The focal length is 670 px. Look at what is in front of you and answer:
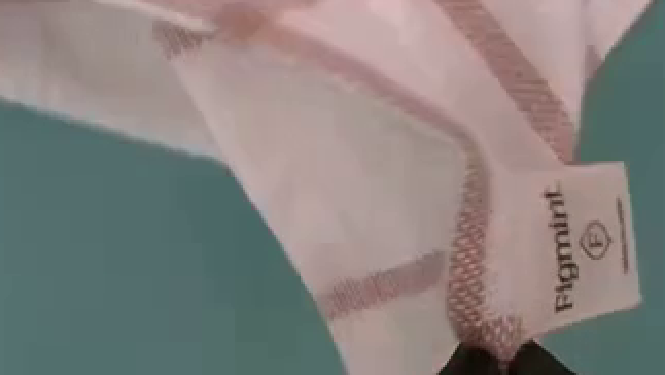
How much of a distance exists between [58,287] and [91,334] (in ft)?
0.048

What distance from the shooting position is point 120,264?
0.178 metres

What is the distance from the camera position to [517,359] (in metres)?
0.091

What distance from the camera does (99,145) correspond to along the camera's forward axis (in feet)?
0.566

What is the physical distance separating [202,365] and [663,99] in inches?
5.59

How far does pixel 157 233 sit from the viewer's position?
17.6 centimetres

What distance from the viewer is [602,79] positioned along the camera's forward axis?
16.6 centimetres

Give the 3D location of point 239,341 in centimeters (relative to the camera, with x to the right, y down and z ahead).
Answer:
(-2.4, 4.1, 18.1)

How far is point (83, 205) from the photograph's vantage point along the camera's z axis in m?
0.175

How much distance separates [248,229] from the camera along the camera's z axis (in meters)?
0.175

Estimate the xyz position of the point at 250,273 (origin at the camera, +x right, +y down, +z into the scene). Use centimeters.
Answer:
(-2.1, 2.2, 17.7)

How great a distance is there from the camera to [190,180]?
6.82 inches

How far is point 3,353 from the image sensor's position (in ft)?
0.599

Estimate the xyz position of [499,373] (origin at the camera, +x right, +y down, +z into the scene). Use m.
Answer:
(0.023, 0.025, 0.087)
